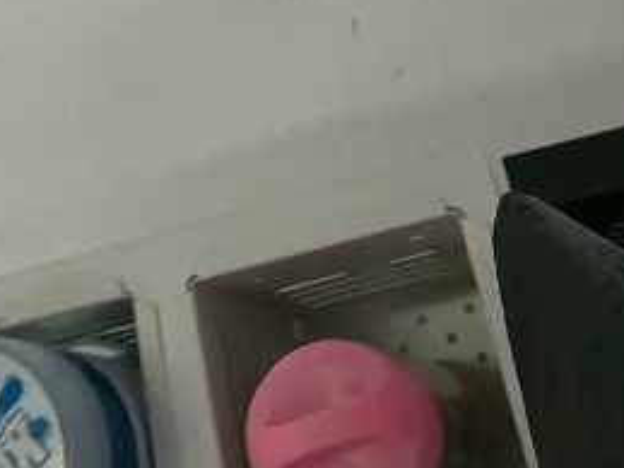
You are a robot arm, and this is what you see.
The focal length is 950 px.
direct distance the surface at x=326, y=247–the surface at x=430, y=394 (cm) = 5
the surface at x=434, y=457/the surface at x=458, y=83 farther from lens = surface at x=458, y=83
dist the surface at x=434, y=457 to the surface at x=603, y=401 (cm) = 12
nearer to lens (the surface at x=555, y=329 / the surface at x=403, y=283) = surface at x=555, y=329
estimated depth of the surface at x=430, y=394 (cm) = 23
